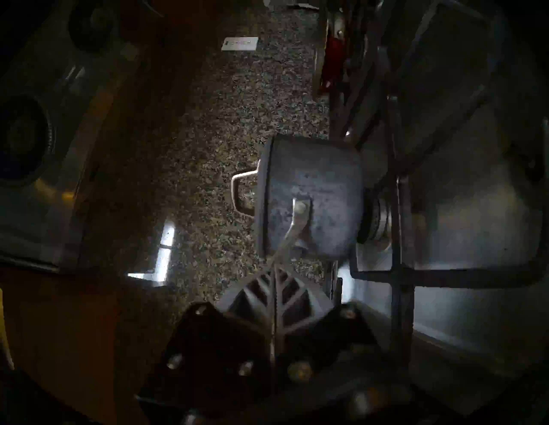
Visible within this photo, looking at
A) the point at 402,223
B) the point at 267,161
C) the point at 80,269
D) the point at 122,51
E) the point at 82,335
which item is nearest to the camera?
the point at 402,223

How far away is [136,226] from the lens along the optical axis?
455 millimetres

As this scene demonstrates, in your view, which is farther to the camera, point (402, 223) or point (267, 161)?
point (267, 161)

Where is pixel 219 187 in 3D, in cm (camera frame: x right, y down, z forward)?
(-12.3, -6.0, 47.3)

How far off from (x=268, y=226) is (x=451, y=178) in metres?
0.14

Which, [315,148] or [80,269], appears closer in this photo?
[315,148]

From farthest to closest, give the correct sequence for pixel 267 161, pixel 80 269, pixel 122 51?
1. pixel 122 51
2. pixel 80 269
3. pixel 267 161

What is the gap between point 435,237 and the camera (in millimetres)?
110

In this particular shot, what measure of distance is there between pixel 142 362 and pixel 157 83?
2.443ft

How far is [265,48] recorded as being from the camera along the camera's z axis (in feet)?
1.93

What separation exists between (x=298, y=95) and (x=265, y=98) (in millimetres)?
89

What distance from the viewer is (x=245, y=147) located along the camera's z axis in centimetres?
49.8

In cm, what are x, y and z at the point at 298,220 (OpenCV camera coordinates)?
(2.3, 0.6, 19.0)

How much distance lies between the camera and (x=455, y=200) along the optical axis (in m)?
0.10

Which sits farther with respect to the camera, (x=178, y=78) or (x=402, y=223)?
(x=178, y=78)

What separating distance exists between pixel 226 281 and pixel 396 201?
0.36 meters

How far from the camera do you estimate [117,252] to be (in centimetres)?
44.1

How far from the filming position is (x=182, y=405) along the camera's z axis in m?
0.04

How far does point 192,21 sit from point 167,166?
0.62m

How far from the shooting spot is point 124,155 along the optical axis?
50.4 centimetres

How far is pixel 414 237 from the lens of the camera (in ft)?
0.42

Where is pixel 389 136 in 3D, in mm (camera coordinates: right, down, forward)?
(94, -63, 160)

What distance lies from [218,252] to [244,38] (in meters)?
0.67
